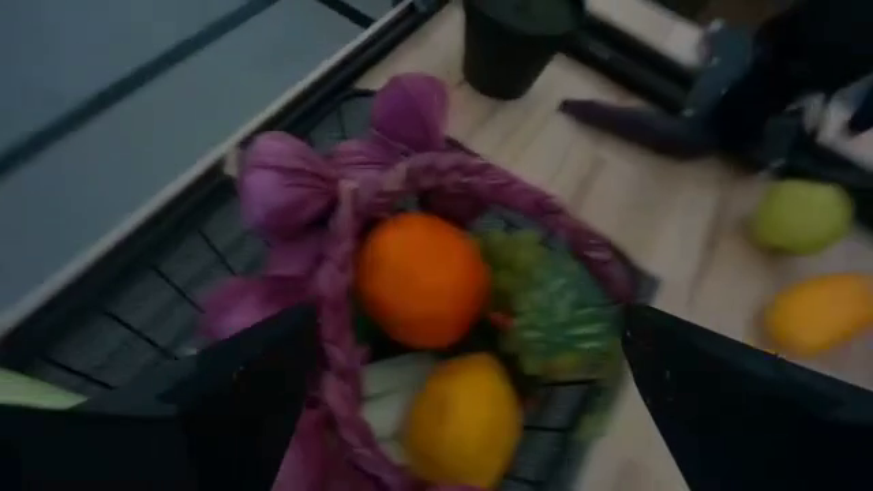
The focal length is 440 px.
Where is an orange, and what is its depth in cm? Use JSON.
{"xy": [423, 270], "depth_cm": 20.8}
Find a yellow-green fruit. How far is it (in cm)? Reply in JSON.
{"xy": [801, 220], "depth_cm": 40.7}
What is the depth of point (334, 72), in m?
0.43
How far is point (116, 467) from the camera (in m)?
0.05
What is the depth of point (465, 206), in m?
0.25
